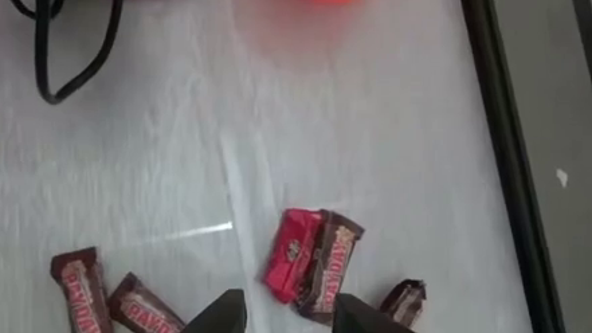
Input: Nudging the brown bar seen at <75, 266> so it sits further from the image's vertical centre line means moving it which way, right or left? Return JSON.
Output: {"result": "left"}
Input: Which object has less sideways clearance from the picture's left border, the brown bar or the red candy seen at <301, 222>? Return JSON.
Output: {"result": "the brown bar"}
